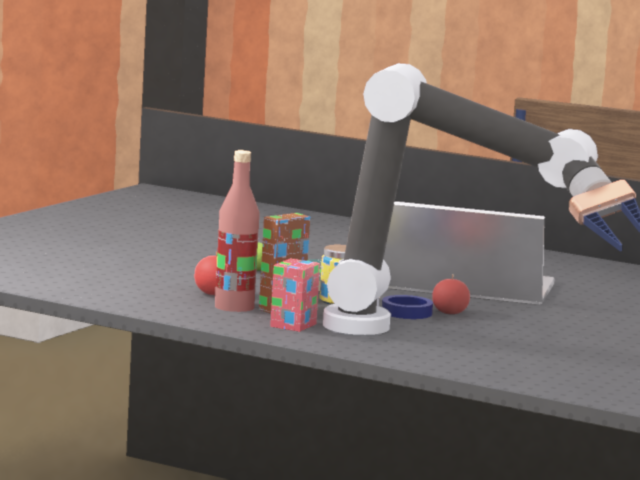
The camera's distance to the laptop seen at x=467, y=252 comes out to 4.7 m.
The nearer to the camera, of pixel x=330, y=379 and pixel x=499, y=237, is pixel x=499, y=237.
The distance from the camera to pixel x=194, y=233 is 5.2 m.
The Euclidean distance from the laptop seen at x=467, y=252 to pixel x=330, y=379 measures 1.0 m.
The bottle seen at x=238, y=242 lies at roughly 4.5 m from the camera.
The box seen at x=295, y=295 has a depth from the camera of 4.4 m.
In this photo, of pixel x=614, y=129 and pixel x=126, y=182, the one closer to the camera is pixel x=614, y=129.
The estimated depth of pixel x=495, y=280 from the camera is 4.7 m.
